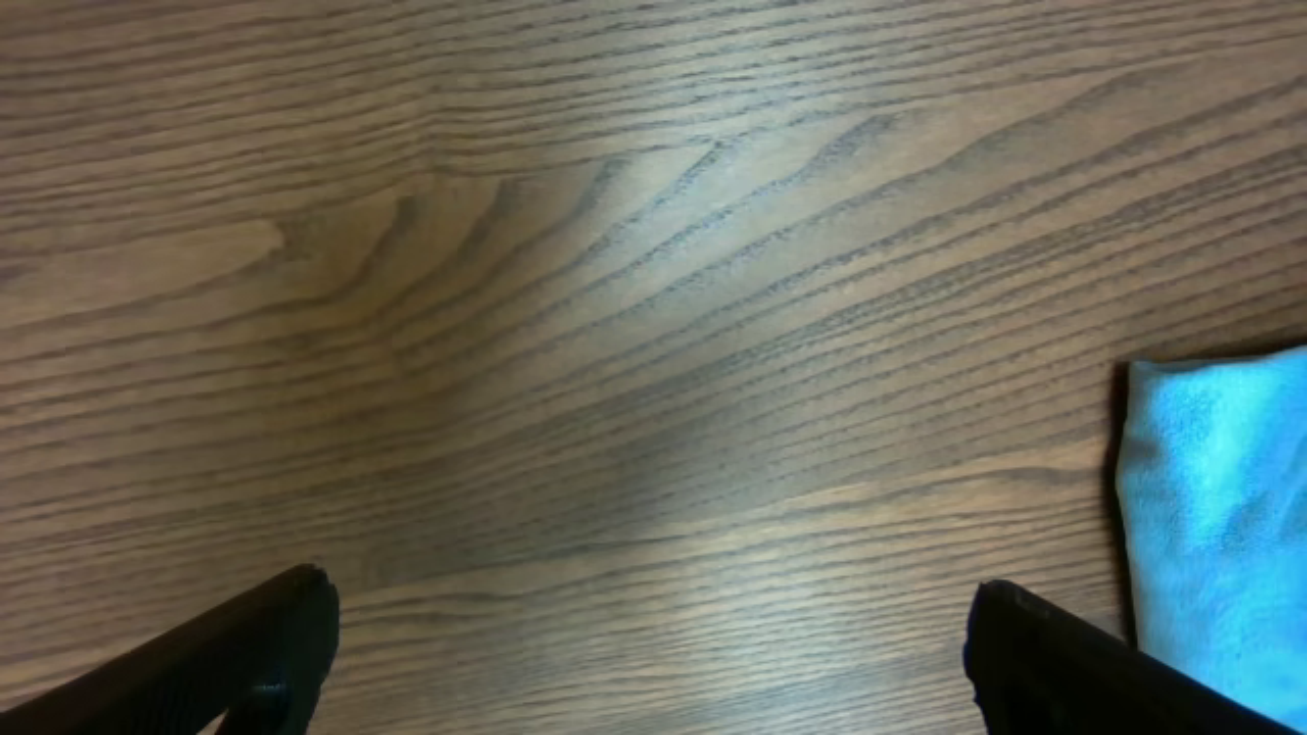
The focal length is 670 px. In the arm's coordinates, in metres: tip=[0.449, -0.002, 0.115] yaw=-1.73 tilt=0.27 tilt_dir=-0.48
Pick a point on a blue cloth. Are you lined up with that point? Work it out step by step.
Blue cloth: at (1214, 442)
Going straight down, the gripper lands at: (619, 398)
Gap right in the picture ≈ 0.195 m
Gap up in the picture ≈ -0.013 m
Picture right, in the arm's axes = (cos(yaw), sin(yaw)) = (cos(-1.73), sin(-1.73)) = (-0.159, -0.987)
Picture up, in the arm's axes = (-sin(yaw), cos(yaw)) = (0.987, -0.159)
Move = gap right × picture right + gap up × picture up = 0.195 × (-0.159, -0.987) + (-0.013) × (0.987, -0.159) = (-0.044, -0.190) m
Target = tip + move = (0.449, -0.002) + (-0.044, -0.190) = (0.405, -0.192) m
Distance to move = √((-0.044)² + (-0.190)²) = 0.195 m
Lined up (within 0.02 m)? 0.195 ≥ 0.02, so no
